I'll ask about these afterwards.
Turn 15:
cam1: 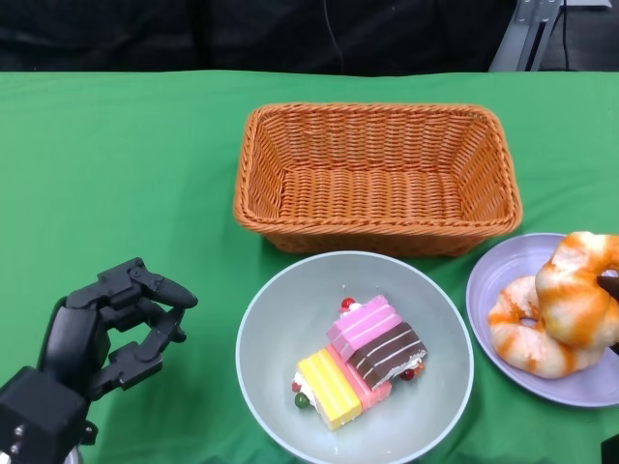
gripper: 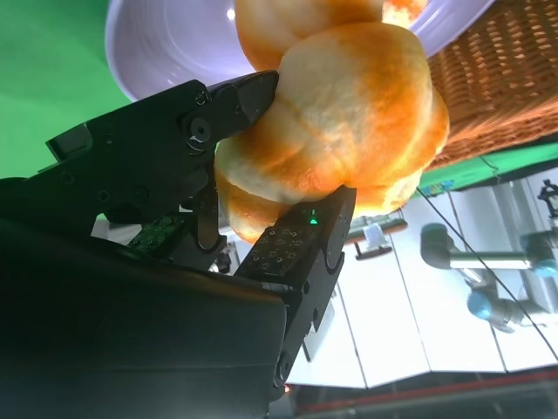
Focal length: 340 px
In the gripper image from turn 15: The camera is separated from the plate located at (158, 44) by 0.5 feet.
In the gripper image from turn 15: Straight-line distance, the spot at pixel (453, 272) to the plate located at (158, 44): 6.4 feet.
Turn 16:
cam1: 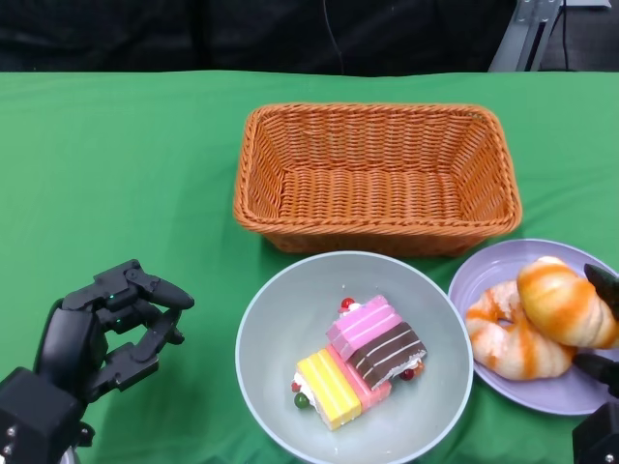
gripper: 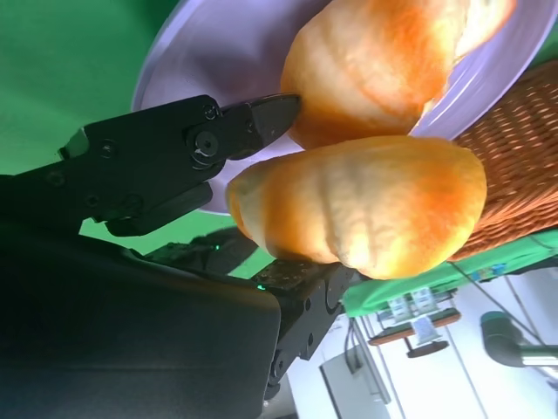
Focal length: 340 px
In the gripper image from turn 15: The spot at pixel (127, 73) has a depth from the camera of 0.5 feet.
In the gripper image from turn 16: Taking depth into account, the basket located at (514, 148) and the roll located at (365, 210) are 0.6 feet apart.
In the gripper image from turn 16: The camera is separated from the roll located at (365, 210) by 0.3 feet.
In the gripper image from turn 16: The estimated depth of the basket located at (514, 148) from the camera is 0.7 feet.
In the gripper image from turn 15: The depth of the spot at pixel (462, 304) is 5.9 feet.
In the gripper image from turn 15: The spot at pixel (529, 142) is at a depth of 2.5 feet.
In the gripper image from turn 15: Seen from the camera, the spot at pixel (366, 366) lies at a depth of 6.3 feet.
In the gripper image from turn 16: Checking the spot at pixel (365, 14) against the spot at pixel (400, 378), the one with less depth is the spot at pixel (365, 14).
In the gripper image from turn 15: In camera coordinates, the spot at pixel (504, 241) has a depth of 5.6 feet.
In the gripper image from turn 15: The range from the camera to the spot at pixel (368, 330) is 6.3 feet.
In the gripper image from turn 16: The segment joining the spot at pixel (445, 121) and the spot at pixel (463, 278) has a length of 2.4 feet.
